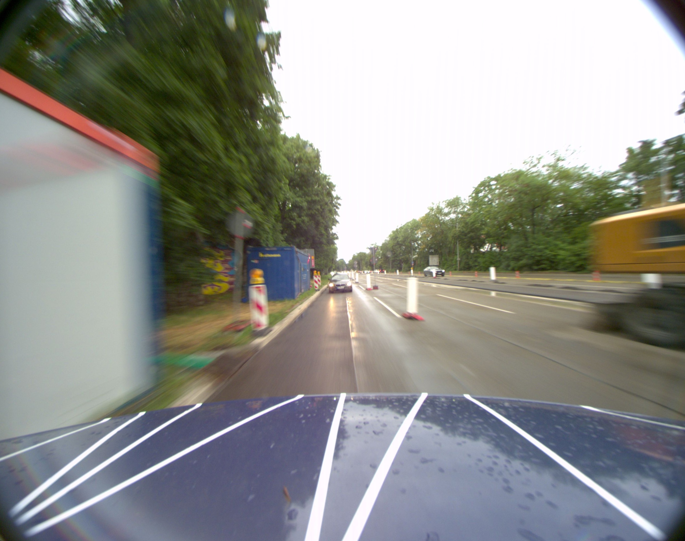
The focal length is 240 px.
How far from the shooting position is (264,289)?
12.3m

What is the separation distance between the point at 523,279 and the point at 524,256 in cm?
1208

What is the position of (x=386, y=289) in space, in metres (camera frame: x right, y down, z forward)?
(3.55, 1.33, 20.03)

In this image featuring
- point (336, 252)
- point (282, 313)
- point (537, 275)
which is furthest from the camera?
point (336, 252)

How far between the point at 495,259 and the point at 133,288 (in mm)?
45911

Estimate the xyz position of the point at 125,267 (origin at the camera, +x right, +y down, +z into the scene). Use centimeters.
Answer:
(-221, -5, 243)

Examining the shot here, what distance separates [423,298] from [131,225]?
41.4 feet

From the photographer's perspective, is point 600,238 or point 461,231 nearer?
point 600,238

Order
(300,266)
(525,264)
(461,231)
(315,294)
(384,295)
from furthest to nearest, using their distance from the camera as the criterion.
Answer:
(461,231) > (525,264) > (315,294) > (384,295) > (300,266)

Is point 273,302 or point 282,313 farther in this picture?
point 273,302

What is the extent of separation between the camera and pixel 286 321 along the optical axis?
786cm

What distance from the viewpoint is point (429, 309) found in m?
9.50

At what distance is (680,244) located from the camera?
12.6 feet

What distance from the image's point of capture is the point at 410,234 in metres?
79.1

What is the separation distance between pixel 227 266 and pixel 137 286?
15.9 m

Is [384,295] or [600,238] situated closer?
[600,238]

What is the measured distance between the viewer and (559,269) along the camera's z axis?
1073 inches

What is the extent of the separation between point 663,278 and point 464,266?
4758 centimetres

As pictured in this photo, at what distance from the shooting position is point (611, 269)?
4.77 metres

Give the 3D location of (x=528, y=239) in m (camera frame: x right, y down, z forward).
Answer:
(25.60, -4.58, 33.26)

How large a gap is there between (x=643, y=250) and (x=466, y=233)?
45.2 metres

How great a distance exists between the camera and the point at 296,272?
12.7m

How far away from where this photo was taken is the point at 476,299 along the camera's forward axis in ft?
37.8
